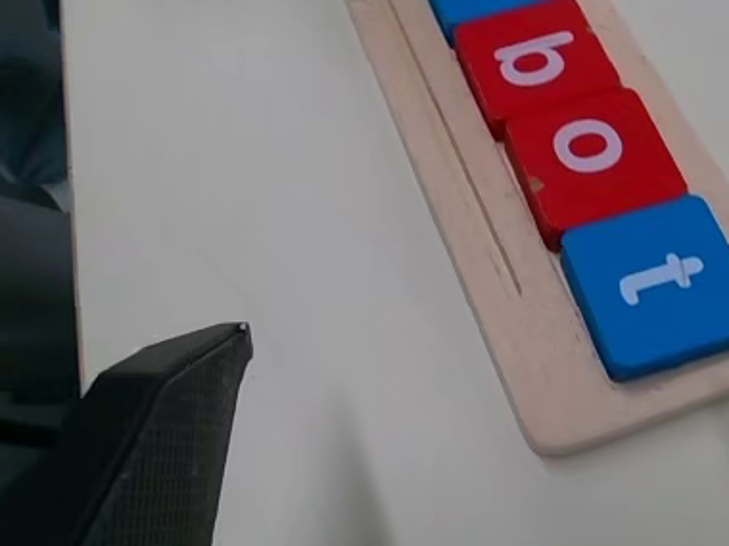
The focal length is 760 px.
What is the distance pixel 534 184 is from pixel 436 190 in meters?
0.02

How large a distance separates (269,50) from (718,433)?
0.467ft

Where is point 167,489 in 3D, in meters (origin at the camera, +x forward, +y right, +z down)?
(0.076, -0.019, 0.021)

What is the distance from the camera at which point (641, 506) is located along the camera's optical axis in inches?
5.41

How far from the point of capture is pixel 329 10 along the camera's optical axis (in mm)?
204

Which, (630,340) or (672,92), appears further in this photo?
(672,92)

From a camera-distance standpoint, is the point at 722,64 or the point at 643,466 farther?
the point at 722,64

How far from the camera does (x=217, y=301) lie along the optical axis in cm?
17.1

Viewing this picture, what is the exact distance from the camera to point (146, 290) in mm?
175

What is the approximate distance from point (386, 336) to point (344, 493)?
0.109 feet

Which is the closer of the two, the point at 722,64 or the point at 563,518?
the point at 563,518

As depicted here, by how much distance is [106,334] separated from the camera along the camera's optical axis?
0.561 ft

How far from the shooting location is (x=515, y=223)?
0.16 m

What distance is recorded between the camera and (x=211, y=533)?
0.298 feet

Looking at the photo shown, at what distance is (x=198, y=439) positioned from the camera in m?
0.09

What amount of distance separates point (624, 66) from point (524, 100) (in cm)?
3.1

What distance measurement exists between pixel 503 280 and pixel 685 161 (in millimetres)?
51

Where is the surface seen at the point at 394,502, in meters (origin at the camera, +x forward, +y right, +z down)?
(0.145, 0.006, 0.044)

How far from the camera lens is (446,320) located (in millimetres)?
160

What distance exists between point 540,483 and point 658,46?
11.4 centimetres

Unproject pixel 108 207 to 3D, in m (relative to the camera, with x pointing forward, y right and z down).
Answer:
(0.187, -0.061, -0.016)
